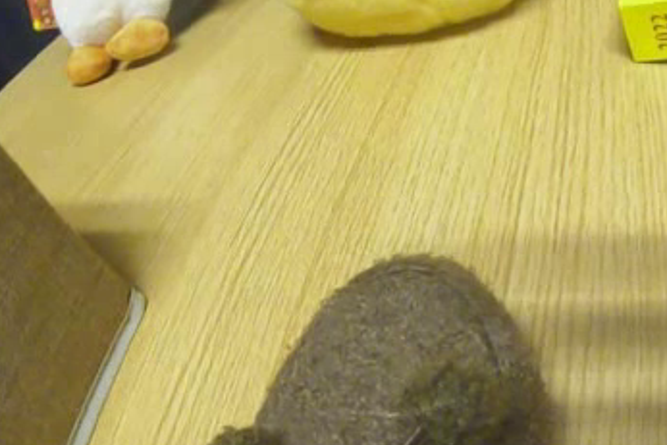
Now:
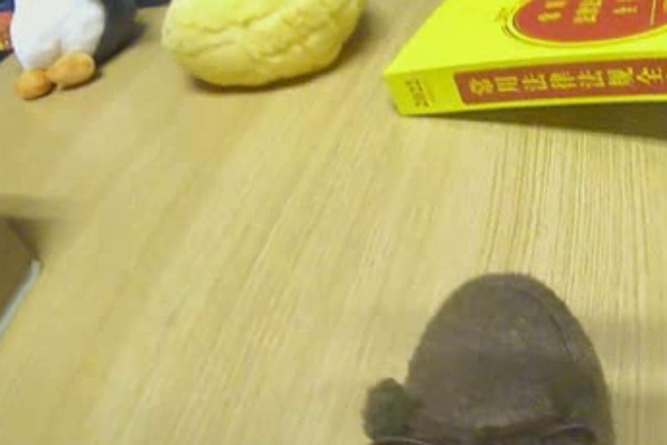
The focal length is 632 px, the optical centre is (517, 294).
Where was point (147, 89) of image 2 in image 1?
[252, 52]
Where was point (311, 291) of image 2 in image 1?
[621, 301]
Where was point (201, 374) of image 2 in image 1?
out of view
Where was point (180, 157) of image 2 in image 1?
[328, 130]
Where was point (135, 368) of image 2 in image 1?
out of view
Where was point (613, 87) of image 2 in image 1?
out of view
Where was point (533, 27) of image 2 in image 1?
out of view
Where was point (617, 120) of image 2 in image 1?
out of view
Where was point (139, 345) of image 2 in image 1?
hidden
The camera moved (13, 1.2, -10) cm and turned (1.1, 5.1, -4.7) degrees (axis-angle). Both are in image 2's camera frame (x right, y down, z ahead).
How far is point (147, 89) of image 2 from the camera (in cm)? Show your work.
In image 1: (252, 52)
Lens distortion: too large to triangulate
Estimated depth ≈ 47.4 cm
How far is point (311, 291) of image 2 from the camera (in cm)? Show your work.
In image 1: (621, 301)
Lens distortion: too large to triangulate
Estimated depth ≈ 33.2 cm
